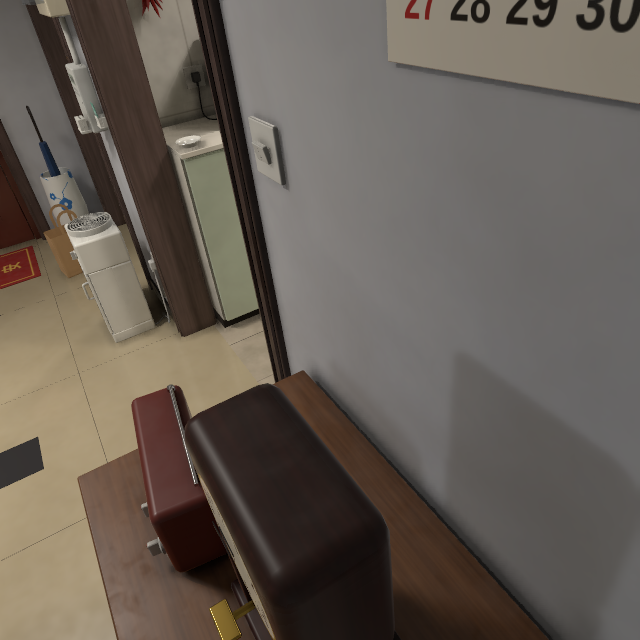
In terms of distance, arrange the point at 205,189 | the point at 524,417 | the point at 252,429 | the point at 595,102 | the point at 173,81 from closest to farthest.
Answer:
the point at 595,102, the point at 252,429, the point at 524,417, the point at 205,189, the point at 173,81

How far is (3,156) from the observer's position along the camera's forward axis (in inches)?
126.58

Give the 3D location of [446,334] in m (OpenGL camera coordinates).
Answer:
(0.137, -0.016, -0.563)

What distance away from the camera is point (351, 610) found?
379mm

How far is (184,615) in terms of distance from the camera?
658mm

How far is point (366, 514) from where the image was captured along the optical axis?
1.200 feet

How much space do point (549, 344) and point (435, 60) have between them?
24.9 centimetres

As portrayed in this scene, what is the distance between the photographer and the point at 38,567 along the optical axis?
1.591 metres

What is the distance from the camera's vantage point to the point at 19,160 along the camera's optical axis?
10.755ft

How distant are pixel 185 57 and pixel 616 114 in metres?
2.240

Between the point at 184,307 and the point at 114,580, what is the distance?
1.771 meters

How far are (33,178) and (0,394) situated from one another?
5.603ft

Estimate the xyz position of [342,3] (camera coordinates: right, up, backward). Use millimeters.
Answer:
(22, 304, -500)

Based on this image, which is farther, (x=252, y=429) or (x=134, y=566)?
(x=134, y=566)

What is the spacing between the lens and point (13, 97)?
3113 mm

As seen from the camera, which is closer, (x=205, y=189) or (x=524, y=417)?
(x=524, y=417)

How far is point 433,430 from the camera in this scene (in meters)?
0.673

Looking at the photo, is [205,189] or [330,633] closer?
[330,633]

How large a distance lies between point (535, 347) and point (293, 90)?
0.428 meters

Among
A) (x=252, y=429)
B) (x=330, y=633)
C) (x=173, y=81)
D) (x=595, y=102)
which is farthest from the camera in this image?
(x=173, y=81)

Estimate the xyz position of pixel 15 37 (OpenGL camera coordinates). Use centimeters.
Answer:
(-174.5, 161.9, -298.7)

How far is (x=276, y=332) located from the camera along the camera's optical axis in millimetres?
1080

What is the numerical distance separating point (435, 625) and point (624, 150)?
1.818 ft
